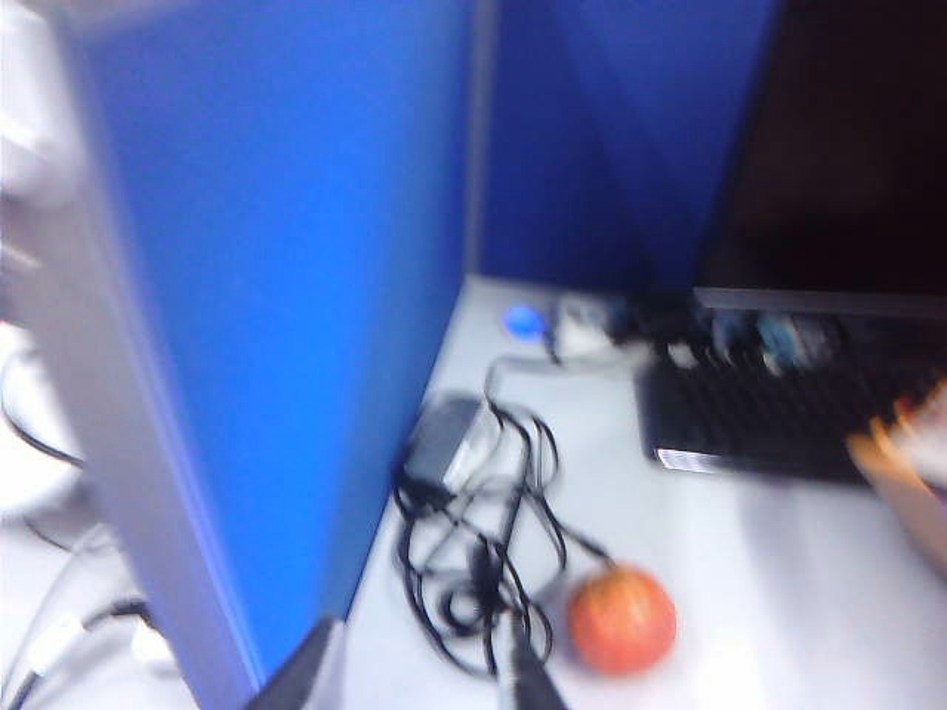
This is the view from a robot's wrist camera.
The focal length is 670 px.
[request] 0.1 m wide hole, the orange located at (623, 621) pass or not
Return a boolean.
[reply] true
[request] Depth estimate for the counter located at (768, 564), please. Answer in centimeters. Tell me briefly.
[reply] The distance between the lens and the counter located at (768, 564) is 55.8 cm.
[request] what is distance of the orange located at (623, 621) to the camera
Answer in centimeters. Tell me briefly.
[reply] The orange located at (623, 621) appears at a camera distance of 43.9 cm.
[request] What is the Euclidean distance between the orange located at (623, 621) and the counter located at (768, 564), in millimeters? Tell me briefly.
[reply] distance from the orange located at (623, 621) to the counter located at (768, 564) is roughly 187 mm
